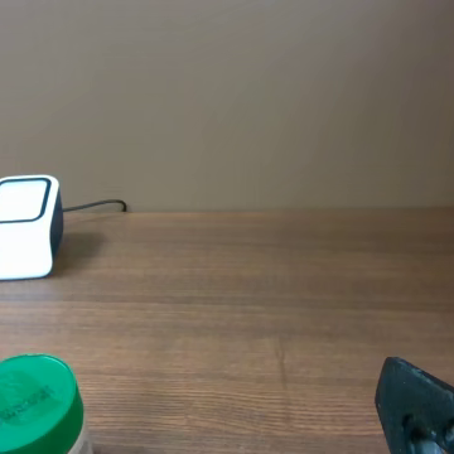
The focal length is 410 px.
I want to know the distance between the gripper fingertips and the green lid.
The gap between the jaw tips and the green lid is about 0.146 m.
